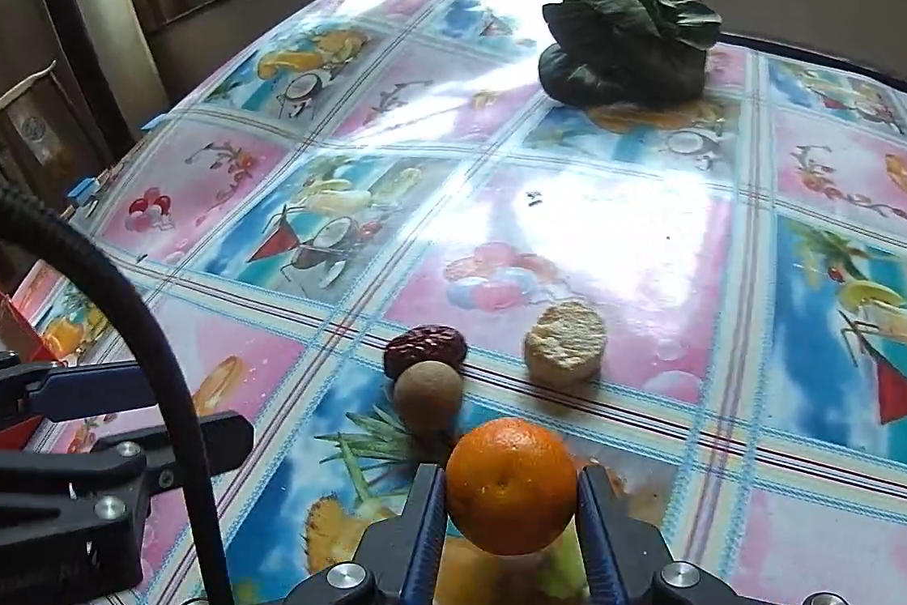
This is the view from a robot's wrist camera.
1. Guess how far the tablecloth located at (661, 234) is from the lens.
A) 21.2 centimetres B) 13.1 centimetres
A
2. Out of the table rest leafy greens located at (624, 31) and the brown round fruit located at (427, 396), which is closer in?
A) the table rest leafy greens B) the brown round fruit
B
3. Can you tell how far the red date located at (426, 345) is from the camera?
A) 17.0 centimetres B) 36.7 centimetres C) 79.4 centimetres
A
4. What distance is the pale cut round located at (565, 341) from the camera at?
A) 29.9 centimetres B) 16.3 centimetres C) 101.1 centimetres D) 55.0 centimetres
B
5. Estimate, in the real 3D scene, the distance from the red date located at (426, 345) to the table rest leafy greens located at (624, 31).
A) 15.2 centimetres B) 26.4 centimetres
B
